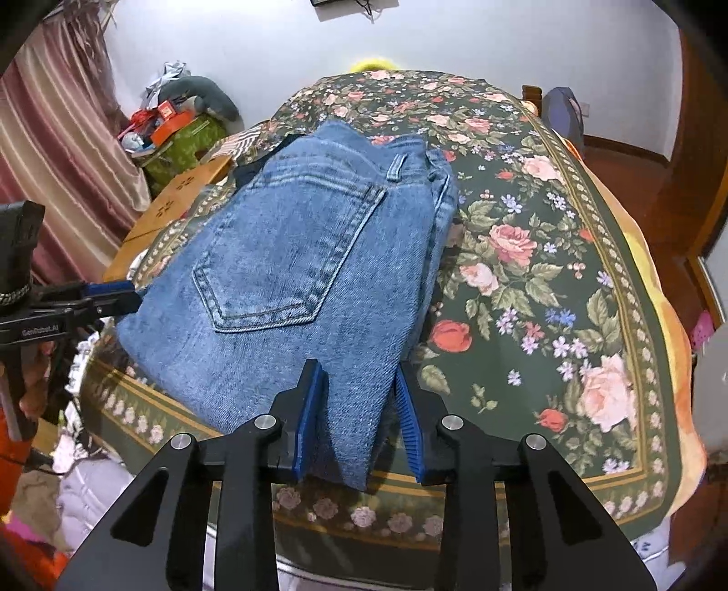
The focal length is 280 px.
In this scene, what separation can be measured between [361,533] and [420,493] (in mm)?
34

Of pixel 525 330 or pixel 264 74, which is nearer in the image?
pixel 525 330

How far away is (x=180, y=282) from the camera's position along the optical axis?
17.1 centimetres

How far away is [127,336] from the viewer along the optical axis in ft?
0.485

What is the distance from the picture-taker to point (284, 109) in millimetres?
679

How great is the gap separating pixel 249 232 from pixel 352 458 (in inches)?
5.86

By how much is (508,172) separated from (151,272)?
570mm

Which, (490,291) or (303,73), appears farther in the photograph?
(303,73)

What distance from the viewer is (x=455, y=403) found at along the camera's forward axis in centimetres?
13.9

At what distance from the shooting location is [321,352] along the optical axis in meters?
0.129

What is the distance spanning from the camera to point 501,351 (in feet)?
0.542

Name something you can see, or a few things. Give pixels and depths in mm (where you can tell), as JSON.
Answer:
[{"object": "floral bedspread", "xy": [546, 273], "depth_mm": 199}, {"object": "brown box", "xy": [182, 196], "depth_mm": 701}, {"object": "curtain", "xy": [59, 137]}]

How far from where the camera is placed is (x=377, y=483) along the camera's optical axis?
11.0 cm

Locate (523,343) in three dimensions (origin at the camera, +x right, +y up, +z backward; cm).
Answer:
(11.5, -2.9, -16.7)

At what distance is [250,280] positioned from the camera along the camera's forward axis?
0.515ft

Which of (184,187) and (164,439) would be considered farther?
(184,187)

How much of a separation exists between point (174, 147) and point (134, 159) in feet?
1.225

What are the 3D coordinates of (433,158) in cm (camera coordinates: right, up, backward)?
(7.4, 13.5, -23.4)
